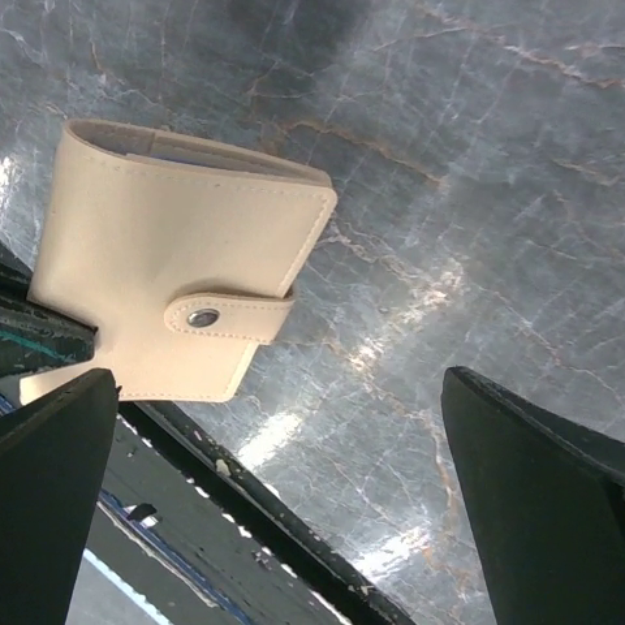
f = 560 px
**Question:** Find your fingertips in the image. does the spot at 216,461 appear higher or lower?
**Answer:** Lower

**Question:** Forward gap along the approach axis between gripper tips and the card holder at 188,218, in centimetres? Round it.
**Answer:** 3 centimetres

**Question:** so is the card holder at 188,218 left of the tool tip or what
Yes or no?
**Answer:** Yes

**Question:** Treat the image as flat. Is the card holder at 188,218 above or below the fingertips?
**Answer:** Above

